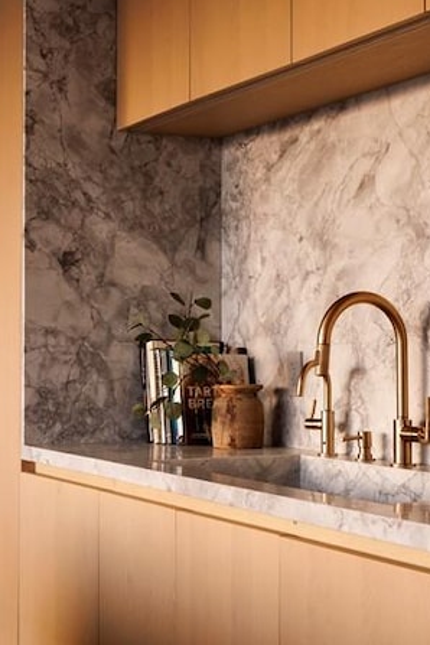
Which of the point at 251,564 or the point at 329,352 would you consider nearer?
the point at 251,564

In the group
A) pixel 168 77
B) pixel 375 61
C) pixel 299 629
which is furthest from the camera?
pixel 168 77

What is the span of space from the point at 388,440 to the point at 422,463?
0.59ft

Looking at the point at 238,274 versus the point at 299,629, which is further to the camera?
the point at 238,274

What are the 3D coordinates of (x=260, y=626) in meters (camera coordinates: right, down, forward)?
(0.08, 0.53, 2.30)

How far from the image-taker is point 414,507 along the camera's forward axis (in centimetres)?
203

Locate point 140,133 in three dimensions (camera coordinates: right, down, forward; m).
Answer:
(-0.21, -0.53, 3.68)

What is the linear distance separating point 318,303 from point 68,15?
1.08 metres

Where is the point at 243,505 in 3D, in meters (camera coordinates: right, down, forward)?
(0.05, 0.33, 2.35)

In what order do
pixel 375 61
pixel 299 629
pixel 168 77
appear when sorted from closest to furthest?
pixel 299 629 → pixel 375 61 → pixel 168 77

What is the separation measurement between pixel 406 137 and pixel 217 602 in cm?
114

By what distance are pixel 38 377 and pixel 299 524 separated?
4.96ft

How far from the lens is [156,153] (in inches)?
146

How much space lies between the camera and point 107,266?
11.9ft

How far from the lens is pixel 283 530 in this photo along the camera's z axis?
222cm

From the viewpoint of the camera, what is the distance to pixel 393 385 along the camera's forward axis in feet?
9.83

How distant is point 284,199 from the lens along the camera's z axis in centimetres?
346

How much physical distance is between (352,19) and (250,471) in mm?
1099

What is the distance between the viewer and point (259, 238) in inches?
141

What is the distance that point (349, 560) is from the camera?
2.02 meters

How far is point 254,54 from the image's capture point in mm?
2854

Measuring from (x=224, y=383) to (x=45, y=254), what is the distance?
1.98ft

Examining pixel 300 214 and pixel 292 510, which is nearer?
pixel 292 510
